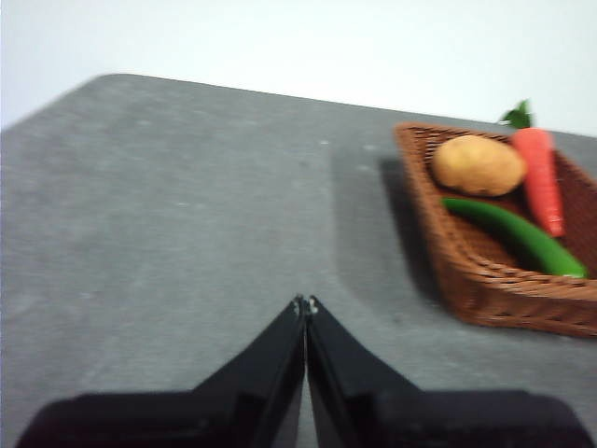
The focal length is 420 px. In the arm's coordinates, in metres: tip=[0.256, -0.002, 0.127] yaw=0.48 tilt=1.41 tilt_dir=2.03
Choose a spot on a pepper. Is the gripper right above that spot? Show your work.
Pepper: at (516, 235)
Going straight down, the gripper lands: below the picture
Error right in the picture ~ 0.191 m
Error up in the picture ~ 0.208 m
Picture right, in the arm's axes = (cos(yaw), sin(yaw)) = (cos(0.48), sin(0.48)) = (0.887, 0.462)
Picture up, in the arm's axes = (-sin(yaw), cos(yaw)) = (-0.462, 0.887)
Move = error right * picture right + error up * picture up = 0.191 * (0.887, 0.462) + 0.208 * (-0.462, 0.887) = (0.073, 0.273) m
Goal = tip + move = (0.256, -0.002) + (0.073, 0.273) = (0.329, 0.271) m
Length of the move = sqrt(0.073**2 + 0.273**2) = 0.283 m
Lined up (within 0.02 m)? 0.283 >= 0.02, so no
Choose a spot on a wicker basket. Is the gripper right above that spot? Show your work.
Wicker basket: at (458, 272)
Going straight down, the gripper lands: below the picture
Error right in the picture ~ 0.108 m
Error up in the picture ~ 0.120 m
Picture right, in the arm's axes = (cos(yaw), sin(yaw)) = (cos(0.48), sin(0.48)) = (0.887, 0.462)
Picture up, in the arm's axes = (-sin(yaw), cos(yaw)) = (-0.462, 0.887)
Move = error right * picture right + error up * picture up = 0.108 * (0.887, 0.462) + 0.120 * (-0.462, 0.887) = (0.040, 0.156) m
Goal = tip + move = (0.256, -0.002) + (0.040, 0.156) = (0.296, 0.154) m
Length of the move = sqrt(0.040**2 + 0.156**2) = 0.161 m
Lined up (within 0.02 m)? 0.161 >= 0.02, so no
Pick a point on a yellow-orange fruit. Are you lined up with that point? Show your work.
Yellow-orange fruit: at (478, 164)
Going straight down, the gripper lands: below the picture
Error right in the picture ~ 0.185 m
Error up in the picture ~ 0.307 m
Picture right, in the arm's axes = (cos(yaw), sin(yaw)) = (cos(0.48), sin(0.48)) = (0.887, 0.462)
Picture up, in the arm's axes = (-sin(yaw), cos(yaw)) = (-0.462, 0.887)
Move = error right * picture right + error up * picture up = 0.185 * (0.887, 0.462) + 0.307 * (-0.462, 0.887) = (0.022, 0.358) m
Goal = tip + move = (0.256, -0.002) + (0.022, 0.358) = (0.278, 0.356) m
Length of the move = sqrt(0.022**2 + 0.358**2) = 0.359 m
Lined up (within 0.02 m)? 0.359 >= 0.02, so no
